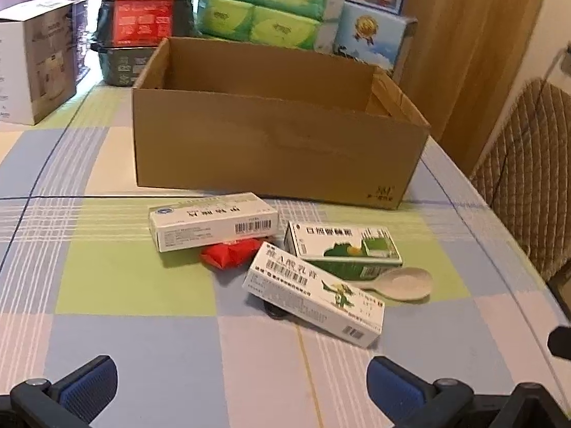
Is it false that the white carton located at [280, 279] is bigger than the cardboard box located at [271, 121] in real life? Yes
At the same range, which of the cardboard box located at [271, 121] or the white carton located at [280, 279] would return more points to a depth camera? The cardboard box
